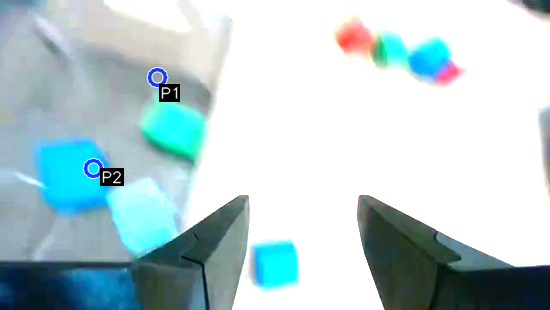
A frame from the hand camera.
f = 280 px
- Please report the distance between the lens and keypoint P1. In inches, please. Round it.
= 9
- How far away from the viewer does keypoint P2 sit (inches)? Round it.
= 7
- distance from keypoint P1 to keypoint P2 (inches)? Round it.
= 4
